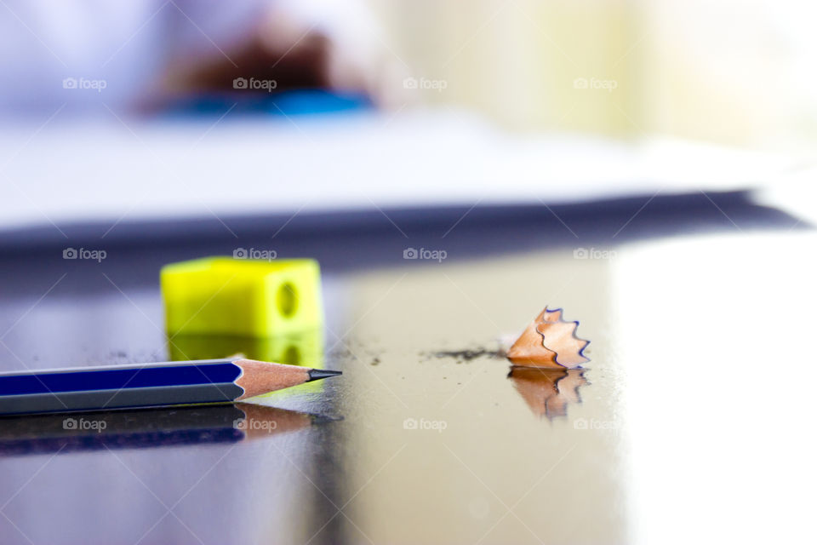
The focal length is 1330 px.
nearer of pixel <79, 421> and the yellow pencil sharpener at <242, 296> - Pixel <79, 421>
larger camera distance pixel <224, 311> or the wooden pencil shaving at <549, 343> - Pixel <224, 311>
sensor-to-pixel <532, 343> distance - 197 mm
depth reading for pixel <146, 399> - 173 mm
